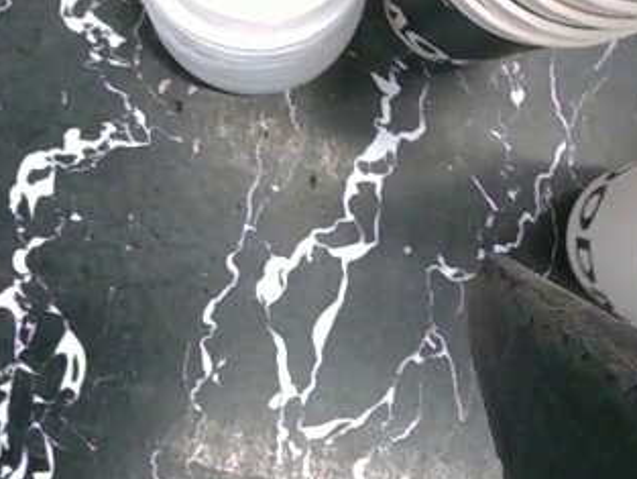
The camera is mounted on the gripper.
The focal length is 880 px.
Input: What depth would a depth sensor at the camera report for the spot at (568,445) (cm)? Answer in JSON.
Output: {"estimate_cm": 11.1}
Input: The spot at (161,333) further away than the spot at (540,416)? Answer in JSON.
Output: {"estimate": true}
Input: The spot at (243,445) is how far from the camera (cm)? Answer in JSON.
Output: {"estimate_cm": 36.8}
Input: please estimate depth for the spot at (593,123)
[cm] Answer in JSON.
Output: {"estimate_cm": 38.9}
